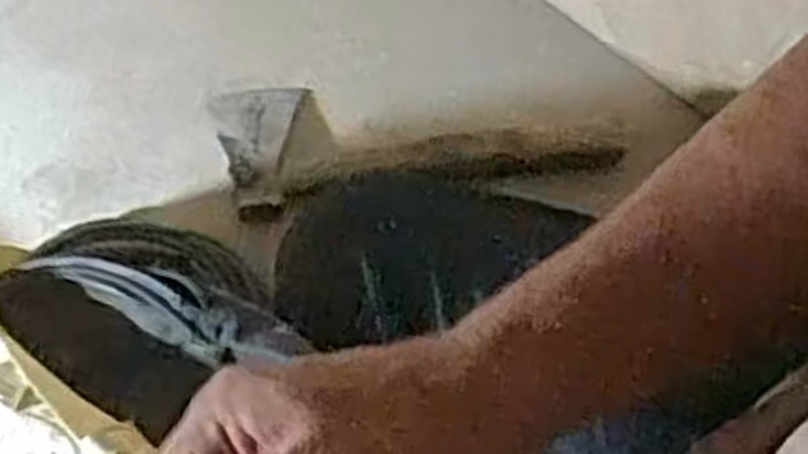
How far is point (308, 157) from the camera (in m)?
0.856
